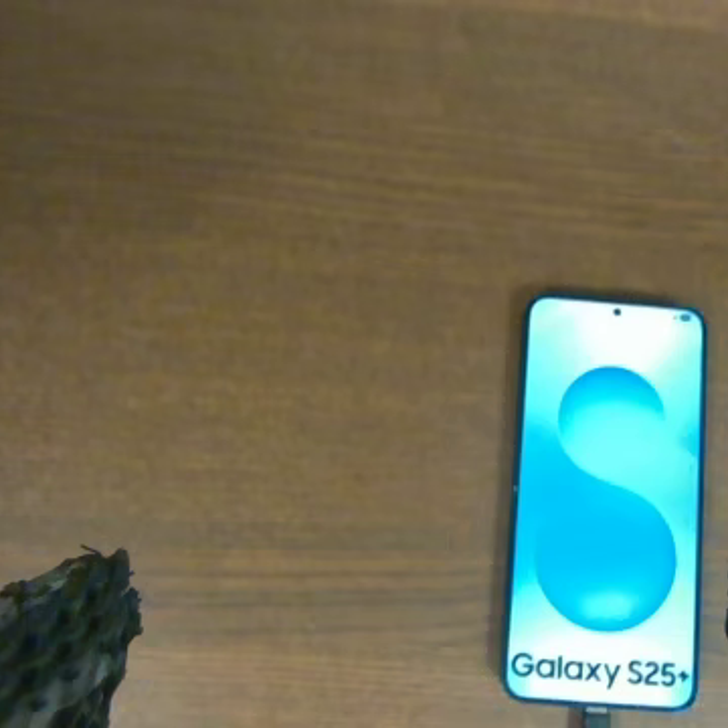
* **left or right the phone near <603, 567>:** right
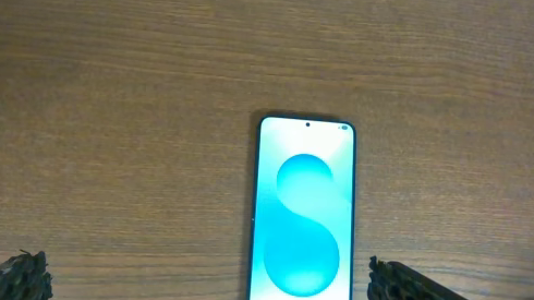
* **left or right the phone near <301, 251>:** right
